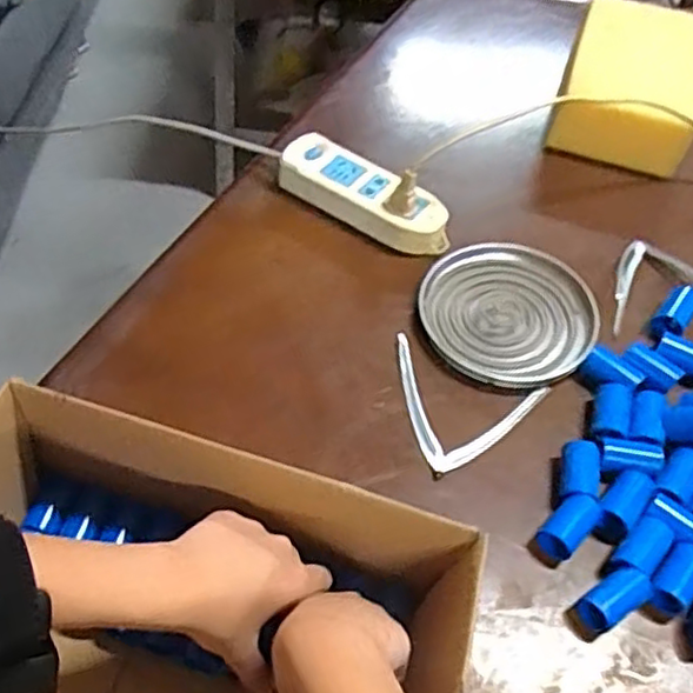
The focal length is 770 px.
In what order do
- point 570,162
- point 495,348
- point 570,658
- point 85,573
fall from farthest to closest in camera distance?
point 570,162 > point 495,348 > point 570,658 > point 85,573

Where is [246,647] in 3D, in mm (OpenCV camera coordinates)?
(-56, 166, 409)

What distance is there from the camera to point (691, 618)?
52.8 centimetres

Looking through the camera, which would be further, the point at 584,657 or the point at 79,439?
the point at 584,657

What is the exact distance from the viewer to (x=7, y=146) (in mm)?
1470

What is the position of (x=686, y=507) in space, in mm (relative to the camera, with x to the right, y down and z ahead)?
(238, 117, 572)

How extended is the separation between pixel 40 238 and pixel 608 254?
1.238 m

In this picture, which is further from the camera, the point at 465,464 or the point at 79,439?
the point at 465,464

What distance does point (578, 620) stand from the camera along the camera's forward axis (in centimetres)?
53.2

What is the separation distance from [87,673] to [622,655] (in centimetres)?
34.8

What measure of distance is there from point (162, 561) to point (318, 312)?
324mm

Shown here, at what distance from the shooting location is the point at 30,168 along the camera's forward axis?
1.637 m

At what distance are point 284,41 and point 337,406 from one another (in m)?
1.489

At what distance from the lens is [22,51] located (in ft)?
4.954

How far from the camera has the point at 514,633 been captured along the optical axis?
521 millimetres

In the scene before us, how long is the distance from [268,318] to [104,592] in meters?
0.338

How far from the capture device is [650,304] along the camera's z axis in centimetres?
73.9

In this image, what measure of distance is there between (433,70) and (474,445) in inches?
19.32

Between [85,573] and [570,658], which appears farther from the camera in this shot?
[570,658]

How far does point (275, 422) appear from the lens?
59.6 cm

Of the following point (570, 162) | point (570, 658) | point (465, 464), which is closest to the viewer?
point (570, 658)

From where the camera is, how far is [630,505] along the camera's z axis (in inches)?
22.35

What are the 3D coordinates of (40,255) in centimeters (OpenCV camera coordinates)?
(-64.5, -18.8, 157.4)
